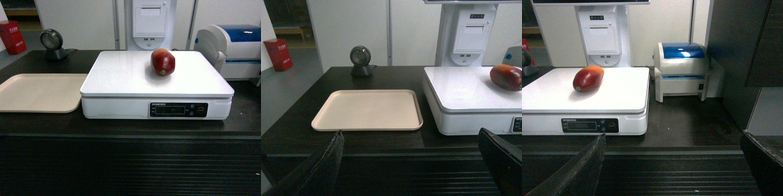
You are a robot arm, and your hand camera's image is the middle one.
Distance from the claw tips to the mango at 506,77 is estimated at 16.2 inches.
